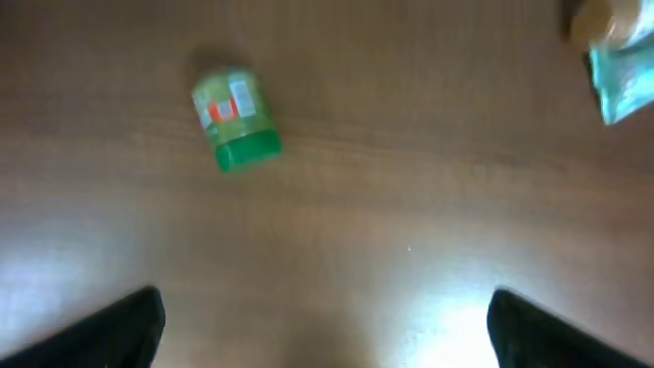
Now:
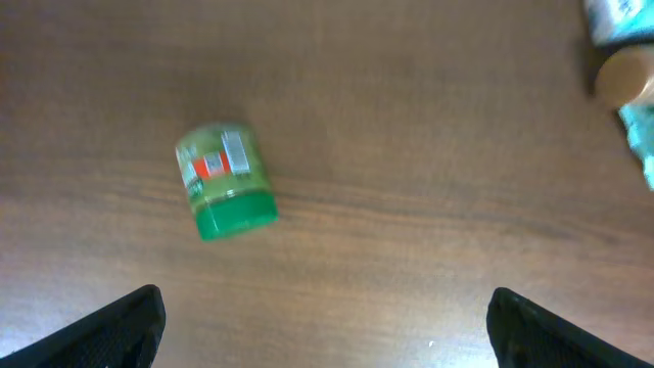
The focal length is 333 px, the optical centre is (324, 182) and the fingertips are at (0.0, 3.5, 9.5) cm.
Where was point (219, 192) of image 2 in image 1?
[232, 135]
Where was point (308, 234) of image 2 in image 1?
[310, 165]
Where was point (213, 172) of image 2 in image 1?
[224, 116]
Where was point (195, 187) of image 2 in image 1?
[212, 130]
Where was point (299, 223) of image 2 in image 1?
[302, 156]
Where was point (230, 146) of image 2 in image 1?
[238, 93]
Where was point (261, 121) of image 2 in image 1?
[264, 64]
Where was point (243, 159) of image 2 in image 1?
[250, 105]
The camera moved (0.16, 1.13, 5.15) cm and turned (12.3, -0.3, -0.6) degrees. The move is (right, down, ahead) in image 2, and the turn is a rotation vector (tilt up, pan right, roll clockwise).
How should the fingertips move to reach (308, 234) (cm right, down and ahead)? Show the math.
Same point in image 1: (310, 165)
Lens distortion: small
With the camera's turn undone = (310, 165) rotated by (-12.3, 0.3, 0.6) degrees = (311, 237)
Shift in x = 311 − 308 = 3 px, too small to triangulate
Estimated depth ≈ 30.7 cm
Right of the camera = (x − centre x) × depth / focal length = (308 − 324) × 30.7 / 333 = -1.5 cm
Down from the camera = (y − centre y) × depth / focal length = (234 − 182) × 30.7 / 333 = 4.8 cm
From the fingertips = (right, down, depth) − fingertips = (-1.5, 4.8, 30.7) − (0.0, 3.5, 9.5) = (-1.5, 1.3, 21.2) cm
Would closing now pinch that exact spot? no
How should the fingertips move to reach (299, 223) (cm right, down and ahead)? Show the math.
Same point in image 1: (302, 156)
Lens distortion: small
With the camera's turn undone = (302, 156) rotated by (-12.3, 0.3, 0.6) degrees = (304, 228)
Shift in x = 304 − 299 = 5 px, too small to triangulate
Estimated depth ≈ 30.9 cm
Right of the camera = (x − centre x) × depth / focal length = (299 − 324) × 30.9 / 333 = -2.3 cm
Down from the camera = (y − centre y) × depth / focal length = (223 − 182) × 30.9 / 333 = 3.8 cm
From the fingertips = (right, down, depth) − fingertips = (-2.3, 3.8, 30.9) − (0.0, 3.5, 9.5) = (-2.3, 0.3, 21.4) cm
Would closing now pinch that exact spot? no
